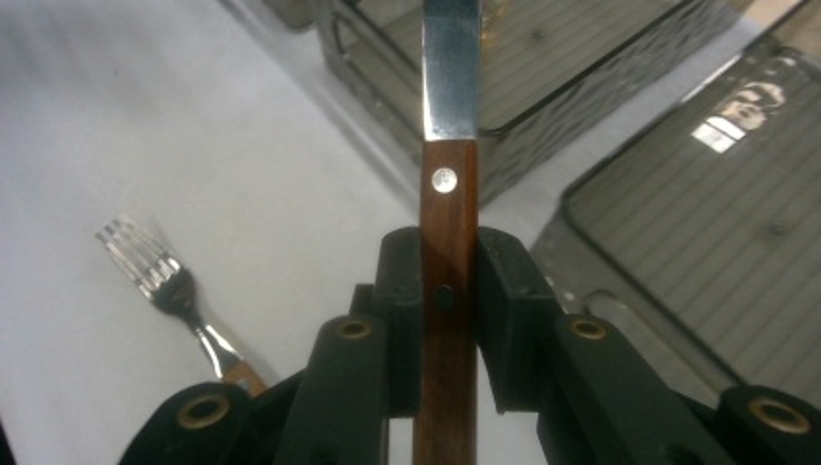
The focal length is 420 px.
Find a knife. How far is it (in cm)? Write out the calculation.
Position in the image: (452, 24)
Endpoints: (421, 232), (475, 232)
Apparent size = 475 - 421 = 54 px
Physical size ≈ 1.1 cm
Depth = focal length · physical size / apparent size = 420 · 1.1 / 54 = 8.6 cm
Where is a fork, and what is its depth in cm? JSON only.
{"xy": [152, 268], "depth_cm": 22.6}
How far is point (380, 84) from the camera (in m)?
0.223
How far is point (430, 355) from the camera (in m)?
0.084
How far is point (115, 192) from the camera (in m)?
0.247
